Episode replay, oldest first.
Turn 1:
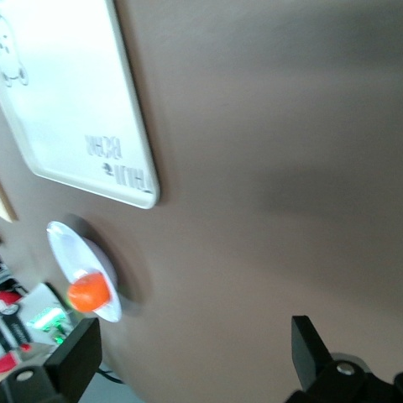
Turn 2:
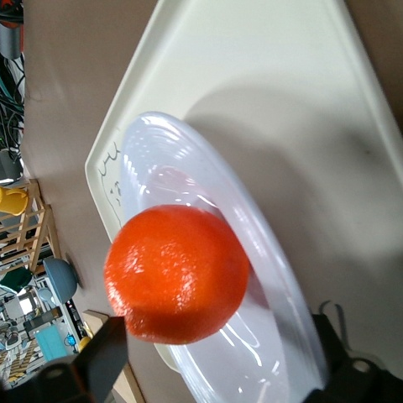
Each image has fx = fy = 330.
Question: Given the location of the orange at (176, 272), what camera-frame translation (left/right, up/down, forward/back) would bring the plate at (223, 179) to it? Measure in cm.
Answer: left by 2.3 cm; down by 4.0 cm; forward by 2.6 cm

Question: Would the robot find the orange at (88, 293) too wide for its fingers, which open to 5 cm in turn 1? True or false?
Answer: true

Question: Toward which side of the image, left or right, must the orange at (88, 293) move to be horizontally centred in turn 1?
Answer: right

